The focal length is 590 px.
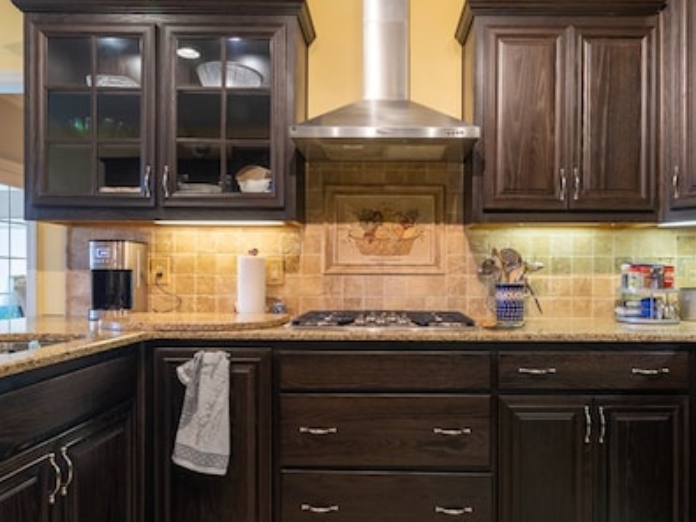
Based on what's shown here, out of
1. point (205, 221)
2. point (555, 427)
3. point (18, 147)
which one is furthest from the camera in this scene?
point (18, 147)

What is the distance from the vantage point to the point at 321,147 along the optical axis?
2.53 metres

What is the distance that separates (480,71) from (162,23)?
1358mm

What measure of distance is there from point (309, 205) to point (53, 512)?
5.45ft

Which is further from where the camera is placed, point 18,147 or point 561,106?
point 18,147

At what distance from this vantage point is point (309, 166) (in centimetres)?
286

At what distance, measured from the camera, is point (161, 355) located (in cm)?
227

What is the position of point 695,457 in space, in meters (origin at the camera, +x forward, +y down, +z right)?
(2.07, 0.73, 1.29)

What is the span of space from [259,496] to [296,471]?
166mm

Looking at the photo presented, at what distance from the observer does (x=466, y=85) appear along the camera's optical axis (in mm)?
2740

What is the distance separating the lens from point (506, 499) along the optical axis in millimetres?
2135

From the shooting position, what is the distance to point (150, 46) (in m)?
2.57

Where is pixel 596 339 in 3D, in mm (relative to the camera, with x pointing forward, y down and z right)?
(2116, 293, 928)

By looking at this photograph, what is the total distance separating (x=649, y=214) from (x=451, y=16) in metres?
1.32

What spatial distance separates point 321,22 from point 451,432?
2.01 metres

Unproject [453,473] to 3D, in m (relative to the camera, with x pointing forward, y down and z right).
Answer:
(2.17, 0.80, 0.40)

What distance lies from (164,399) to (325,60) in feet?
5.66

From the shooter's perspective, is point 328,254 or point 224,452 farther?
point 328,254

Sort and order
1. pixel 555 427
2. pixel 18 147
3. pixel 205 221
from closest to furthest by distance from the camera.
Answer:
pixel 555 427
pixel 205 221
pixel 18 147

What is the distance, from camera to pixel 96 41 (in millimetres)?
2597

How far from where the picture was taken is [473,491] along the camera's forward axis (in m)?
2.15

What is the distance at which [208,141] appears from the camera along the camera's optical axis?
2583mm
